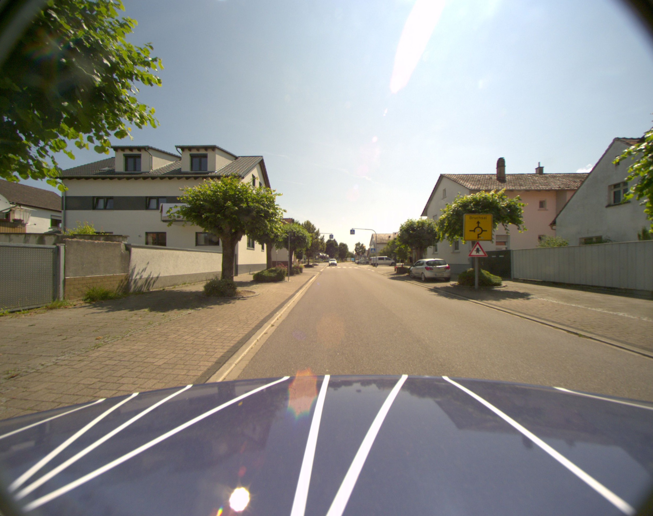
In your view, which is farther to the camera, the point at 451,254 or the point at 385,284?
the point at 451,254

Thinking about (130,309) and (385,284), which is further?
(385,284)

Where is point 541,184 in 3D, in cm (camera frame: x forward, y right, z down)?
(1825, 1697, -604)

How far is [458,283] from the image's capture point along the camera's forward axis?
41.6 ft

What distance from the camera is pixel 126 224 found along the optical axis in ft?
59.2

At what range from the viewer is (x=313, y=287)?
13.5 metres

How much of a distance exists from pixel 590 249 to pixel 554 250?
1.63 m

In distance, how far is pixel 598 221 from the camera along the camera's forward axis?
11696mm

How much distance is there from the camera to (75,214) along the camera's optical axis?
18.2m

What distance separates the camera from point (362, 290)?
36.5 ft

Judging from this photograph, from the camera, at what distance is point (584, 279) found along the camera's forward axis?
9904mm

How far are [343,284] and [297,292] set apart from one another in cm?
349

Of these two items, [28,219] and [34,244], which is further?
[28,219]

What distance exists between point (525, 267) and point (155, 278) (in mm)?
18700

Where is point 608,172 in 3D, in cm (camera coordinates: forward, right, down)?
(1129, 1380, -433)

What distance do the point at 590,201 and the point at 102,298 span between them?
71.6 feet

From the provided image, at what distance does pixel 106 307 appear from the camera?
6.75 meters

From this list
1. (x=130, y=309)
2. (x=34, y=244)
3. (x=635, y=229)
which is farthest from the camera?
(x=635, y=229)

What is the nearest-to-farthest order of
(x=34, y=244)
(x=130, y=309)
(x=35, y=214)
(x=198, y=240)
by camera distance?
1. (x=130, y=309)
2. (x=34, y=244)
3. (x=198, y=240)
4. (x=35, y=214)

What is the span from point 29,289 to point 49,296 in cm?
45

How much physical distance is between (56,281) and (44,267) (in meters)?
0.45

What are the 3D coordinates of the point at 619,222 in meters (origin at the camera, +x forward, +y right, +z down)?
(10.81, 13.77, -1.79)

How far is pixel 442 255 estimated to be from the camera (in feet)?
75.0
